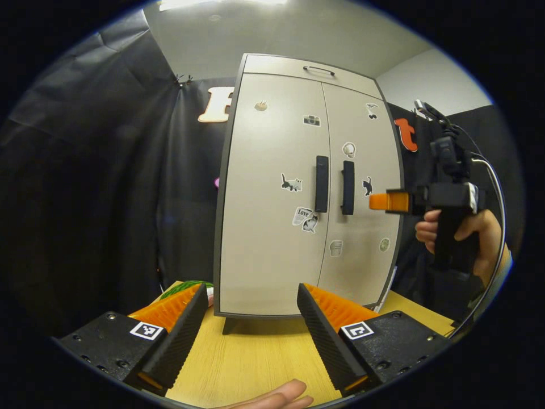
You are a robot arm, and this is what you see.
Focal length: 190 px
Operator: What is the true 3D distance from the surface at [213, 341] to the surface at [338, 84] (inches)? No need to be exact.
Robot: 40 in.
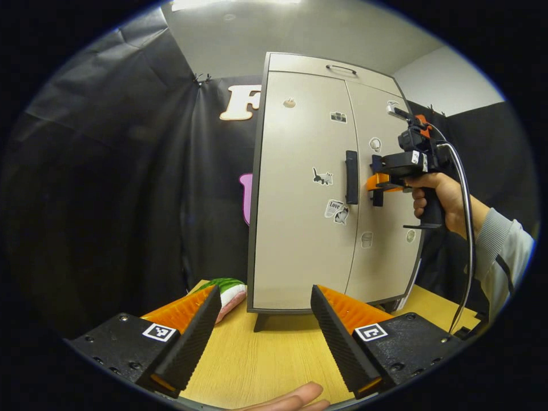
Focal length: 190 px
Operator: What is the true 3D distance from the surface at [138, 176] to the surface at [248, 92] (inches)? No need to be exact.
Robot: 28 in.
